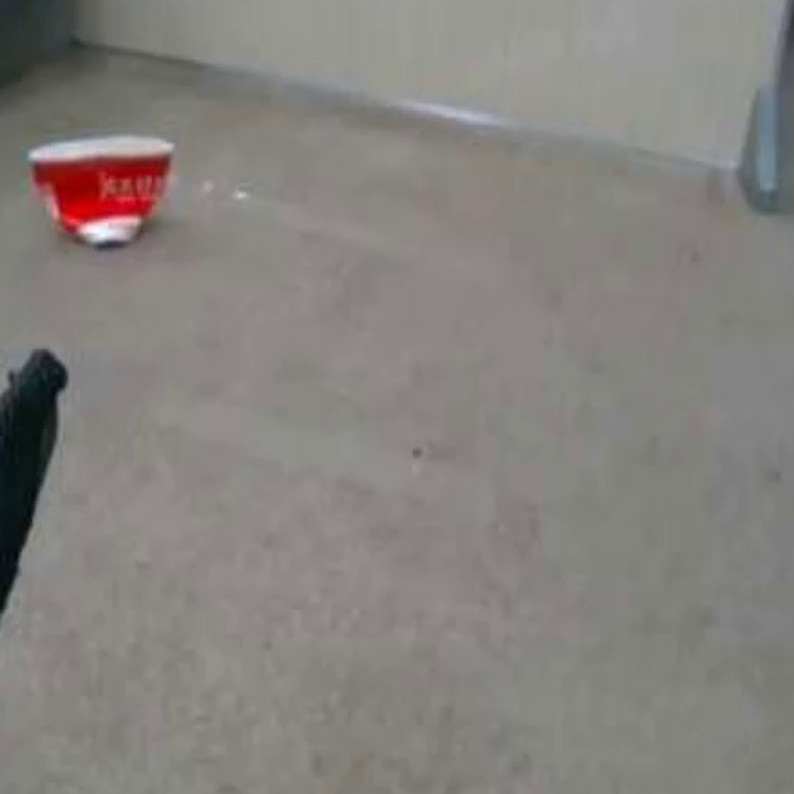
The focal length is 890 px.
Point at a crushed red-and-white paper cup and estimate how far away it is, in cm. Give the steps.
Position in the image: (102, 187)
Edges: (38, 191), (165, 191)
Apparent size = 165 - 38 = 127 px
Real size ≈ 13.9 cm
Depth = focal length · real size / apparent size = 890 · 13.9 / 127 = 97.4 cm
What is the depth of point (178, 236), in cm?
104.5
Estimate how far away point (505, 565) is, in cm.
65.2
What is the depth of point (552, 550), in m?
0.671
